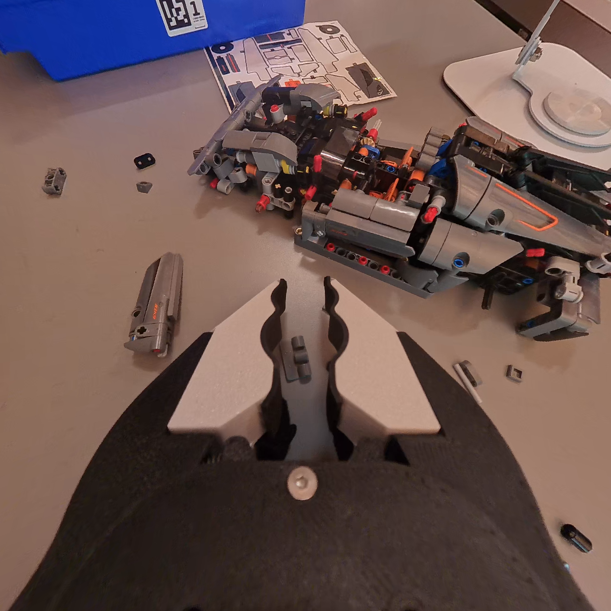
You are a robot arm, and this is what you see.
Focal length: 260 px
What's the as-the-crow-flies distance from the spot at pixel (178, 212) to the spot at pixel (178, 94) (m)? Round it.
Answer:
0.14
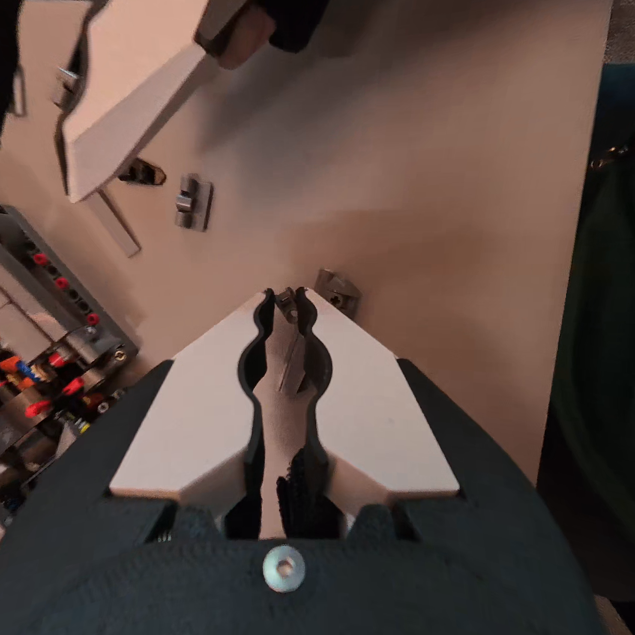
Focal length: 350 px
What's the as-the-crow-flies distance from the spot at pixel (613, 109) to the spot at pixel (256, 530) (m)? Round it.
Answer:
0.35
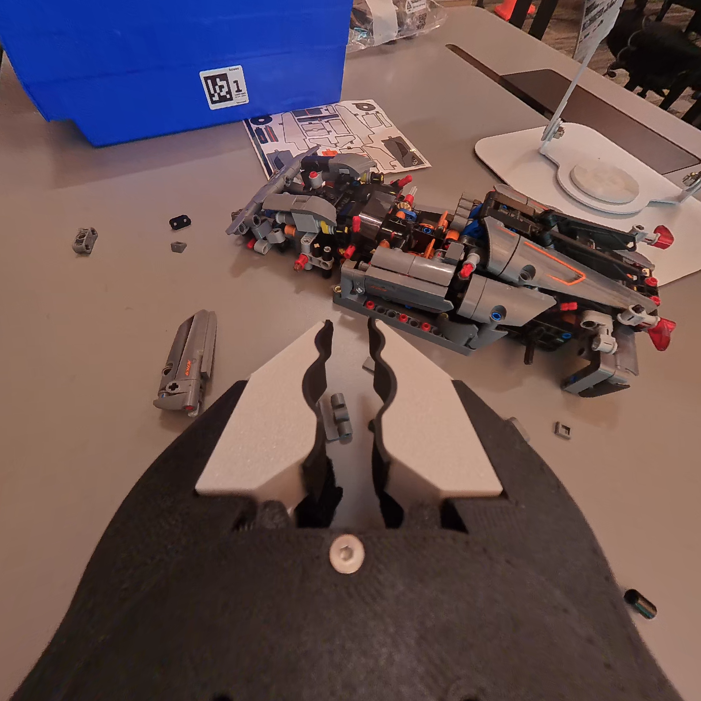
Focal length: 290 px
What's the as-the-crow-flies distance from the spot at pixel (81, 315) to the spot at pixel (146, 342) (m)? Round it.
Answer:
0.05
